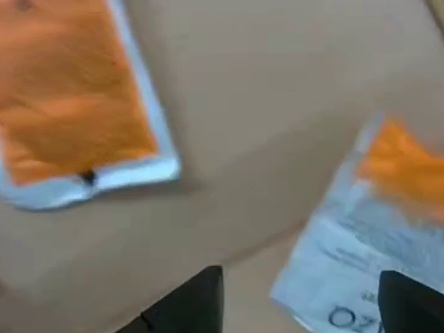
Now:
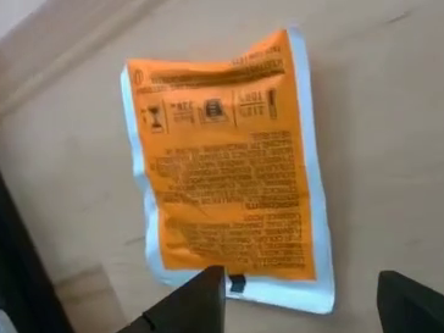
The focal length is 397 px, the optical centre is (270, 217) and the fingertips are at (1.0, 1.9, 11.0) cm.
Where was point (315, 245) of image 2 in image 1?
[149, 117]
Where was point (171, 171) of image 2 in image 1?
out of view
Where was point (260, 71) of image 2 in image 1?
out of view
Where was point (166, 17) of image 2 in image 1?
out of view
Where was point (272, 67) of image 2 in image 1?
out of view
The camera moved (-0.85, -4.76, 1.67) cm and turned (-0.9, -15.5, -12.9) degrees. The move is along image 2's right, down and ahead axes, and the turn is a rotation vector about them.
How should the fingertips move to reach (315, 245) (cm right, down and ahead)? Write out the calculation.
In image 1: (149, 117)
Lens distortion: small
With the camera's turn undone = (149, 117) rotated by (0.9, 15.5, 12.9) degrees = (284, 102)
Shift in y = 102 - 245 = -143 px
Pixels from centre = 102 - 217 = -115 px
Depth = (focal length * move down - pixels from centre * move ahead) / shift = (397 * (-4.76) - (-115) * 1.67) / (-143) = (-1889.72 - (-192.05)) / (-143) = -1697.67 / (-143) = 11.9 cm
Right of the camera = (x - centre x) * depth / focal length = (315 - 270) * 11.9 / 397 = 1.3 cm
Down from the camera = (y - centre y) * depth / focal length = (245 - 217) * 11.9 / 397 = 0.8 cm
From the fingertips = (right, down, depth) - fingertips = (1.3, 0.8, 11.9) - (1.0, 1.9, 11.0) = (0.3, -1.1, 0.9) cm
If I closed now, would that point be between the fingertips? maybe
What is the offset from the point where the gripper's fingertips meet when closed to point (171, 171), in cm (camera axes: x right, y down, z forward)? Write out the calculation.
In image 1: out of view, so can't triangulate
Estimated depth: about 12.6 cm
Right of the camera = (x - centre x) * depth / focal length = (171 - 270) * 12.6 / 397 = -3.1 cm
Down from the camera = (y - centre y) * depth / focal length = (171 - 217) * 12.6 / 397 = -1.5 cm
From the fingertips = (right, down, depth) - fingertips = (-3.1, -1.5, 12.6) - (1.0, 1.9, 11.0) = (-4.1, -3.4, 1.6) cm
If I closed now, would that point be between the fingertips? no
